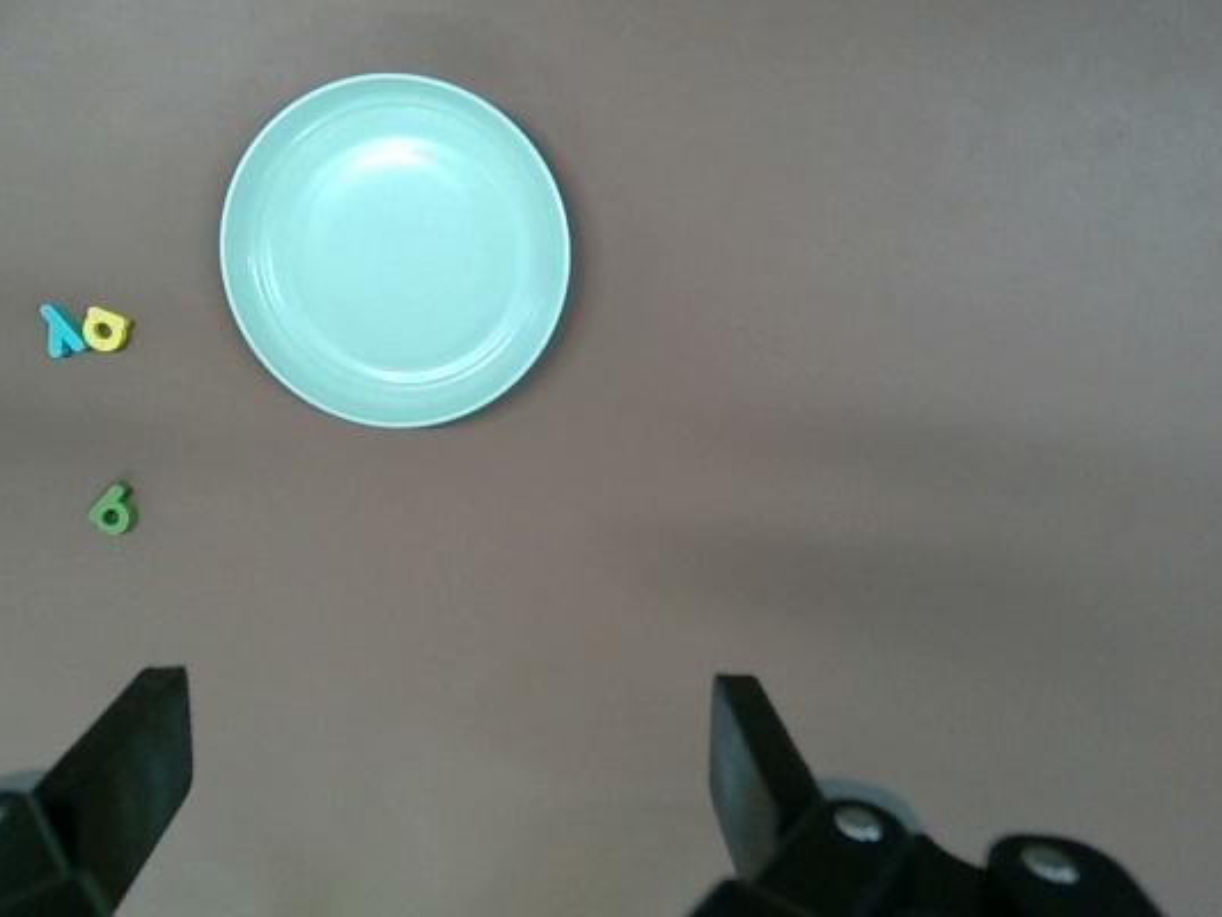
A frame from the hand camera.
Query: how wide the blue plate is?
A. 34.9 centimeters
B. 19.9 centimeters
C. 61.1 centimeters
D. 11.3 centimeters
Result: B.
